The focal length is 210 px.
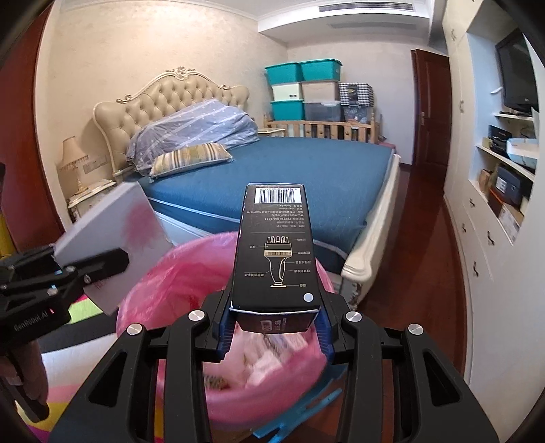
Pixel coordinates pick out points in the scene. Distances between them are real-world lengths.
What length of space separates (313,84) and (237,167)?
7.550 ft

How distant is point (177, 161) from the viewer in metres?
1.182

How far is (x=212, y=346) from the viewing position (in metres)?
0.062

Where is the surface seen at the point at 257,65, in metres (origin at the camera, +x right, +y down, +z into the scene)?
(-0.275, -2.572, 2.652)

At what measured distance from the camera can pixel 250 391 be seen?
0.113 metres

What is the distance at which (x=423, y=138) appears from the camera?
96.99 inches

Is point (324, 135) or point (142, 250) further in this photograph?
point (324, 135)

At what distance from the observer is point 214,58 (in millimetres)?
2038

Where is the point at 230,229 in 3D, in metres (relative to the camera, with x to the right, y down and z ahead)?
(-0.170, 0.013, 0.817)

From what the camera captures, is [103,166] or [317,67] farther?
[317,67]

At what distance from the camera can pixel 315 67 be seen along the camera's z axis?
7.649ft

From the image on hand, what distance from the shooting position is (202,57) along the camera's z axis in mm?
1896

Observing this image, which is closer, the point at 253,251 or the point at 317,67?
the point at 253,251

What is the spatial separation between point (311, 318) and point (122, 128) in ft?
7.046

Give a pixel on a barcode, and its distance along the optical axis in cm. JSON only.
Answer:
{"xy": [277, 196], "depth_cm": 12.9}

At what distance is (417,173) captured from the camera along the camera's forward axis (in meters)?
2.778

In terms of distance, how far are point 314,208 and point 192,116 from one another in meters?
1.546

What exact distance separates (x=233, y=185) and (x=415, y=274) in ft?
4.022
